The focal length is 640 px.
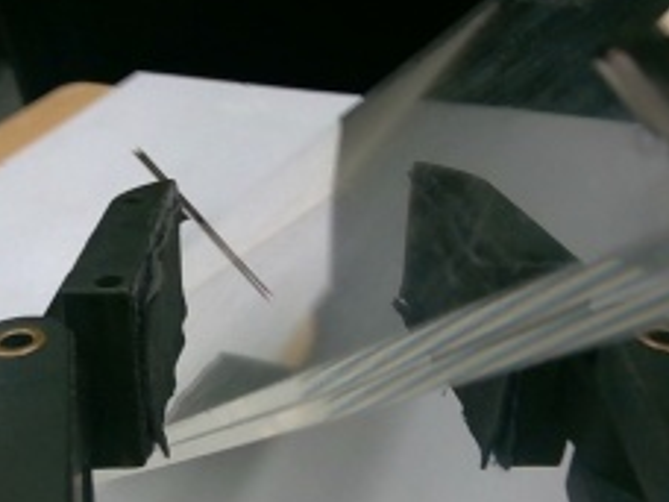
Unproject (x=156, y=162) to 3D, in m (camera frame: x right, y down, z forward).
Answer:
(-0.143, -0.071, 0.501)

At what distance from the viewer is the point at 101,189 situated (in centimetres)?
46.8

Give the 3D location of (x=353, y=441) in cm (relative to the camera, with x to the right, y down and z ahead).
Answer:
(0.8, 8.5, 28.5)

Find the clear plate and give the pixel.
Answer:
(459, 350)

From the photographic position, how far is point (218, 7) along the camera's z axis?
1.066 metres

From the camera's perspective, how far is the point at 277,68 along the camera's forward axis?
1082mm

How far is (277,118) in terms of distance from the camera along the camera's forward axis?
562mm

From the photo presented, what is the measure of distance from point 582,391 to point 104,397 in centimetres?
6.1

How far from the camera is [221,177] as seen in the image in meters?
0.480

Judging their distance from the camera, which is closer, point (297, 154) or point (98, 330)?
point (98, 330)

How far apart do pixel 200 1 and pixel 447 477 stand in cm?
99.4

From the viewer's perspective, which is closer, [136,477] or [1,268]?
[136,477]

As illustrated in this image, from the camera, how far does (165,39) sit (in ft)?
3.687

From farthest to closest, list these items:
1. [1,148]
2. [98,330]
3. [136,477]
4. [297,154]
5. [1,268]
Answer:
[1,148] > [297,154] > [1,268] > [136,477] > [98,330]

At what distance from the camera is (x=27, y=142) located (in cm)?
57.4

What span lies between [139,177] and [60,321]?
0.426 m

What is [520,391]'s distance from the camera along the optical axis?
0.280 feet
